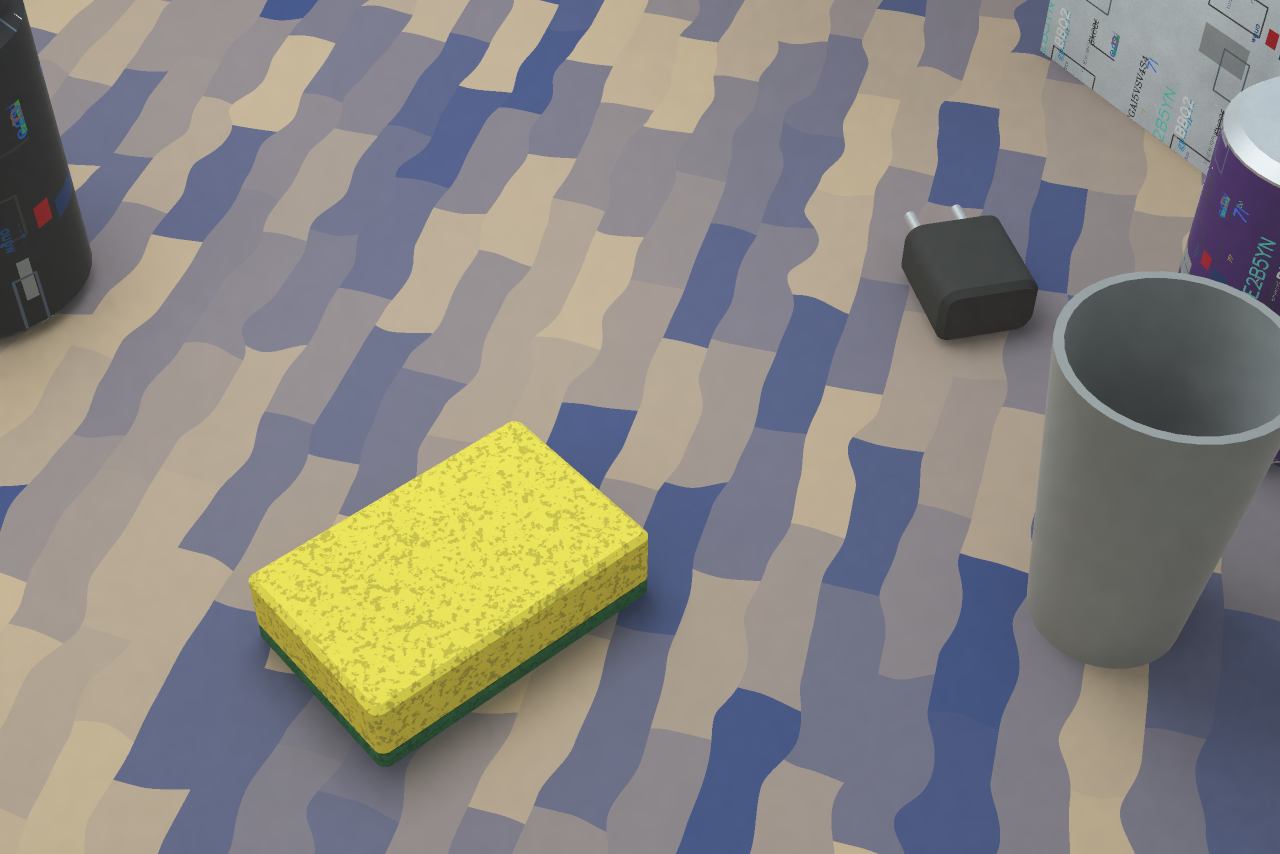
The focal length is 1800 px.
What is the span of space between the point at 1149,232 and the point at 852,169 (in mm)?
121

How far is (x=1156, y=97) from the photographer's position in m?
0.75

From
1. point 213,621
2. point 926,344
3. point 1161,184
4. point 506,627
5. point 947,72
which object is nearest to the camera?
point 506,627

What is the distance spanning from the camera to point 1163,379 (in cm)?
54.7

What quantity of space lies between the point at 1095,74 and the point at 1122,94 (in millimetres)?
17

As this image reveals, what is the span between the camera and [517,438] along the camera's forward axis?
593 millimetres

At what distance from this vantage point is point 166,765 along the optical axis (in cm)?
53.8

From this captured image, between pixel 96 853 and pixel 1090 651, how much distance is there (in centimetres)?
30.4

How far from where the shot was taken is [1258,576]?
0.59 m

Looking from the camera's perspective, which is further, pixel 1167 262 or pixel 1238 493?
pixel 1167 262

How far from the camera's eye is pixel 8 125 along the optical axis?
2.005 feet

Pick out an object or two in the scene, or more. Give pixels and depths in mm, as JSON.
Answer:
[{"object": "cup", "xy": [1138, 483], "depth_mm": 496}]

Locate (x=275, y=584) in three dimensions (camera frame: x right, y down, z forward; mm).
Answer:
(-111, 48, 549)

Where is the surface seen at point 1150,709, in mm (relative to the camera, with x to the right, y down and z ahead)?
(157, 87, 555)

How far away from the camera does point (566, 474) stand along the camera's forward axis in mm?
582

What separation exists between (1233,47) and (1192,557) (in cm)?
26.8

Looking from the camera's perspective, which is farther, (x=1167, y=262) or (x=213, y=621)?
(x=1167, y=262)

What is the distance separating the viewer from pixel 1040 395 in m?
0.65
